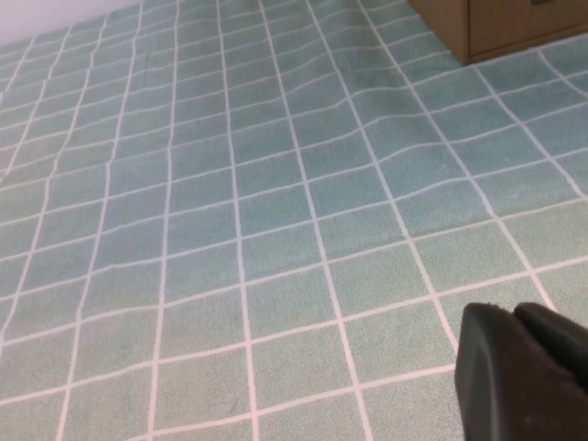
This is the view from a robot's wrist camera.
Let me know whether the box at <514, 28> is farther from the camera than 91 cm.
no
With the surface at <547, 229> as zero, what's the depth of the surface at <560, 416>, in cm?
-20.0
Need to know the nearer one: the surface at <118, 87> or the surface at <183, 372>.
surface at <183, 372>
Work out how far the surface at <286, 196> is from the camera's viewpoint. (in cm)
34.3
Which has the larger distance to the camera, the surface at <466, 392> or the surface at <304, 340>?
surface at <304, 340>
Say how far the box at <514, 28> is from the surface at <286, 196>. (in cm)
20.3
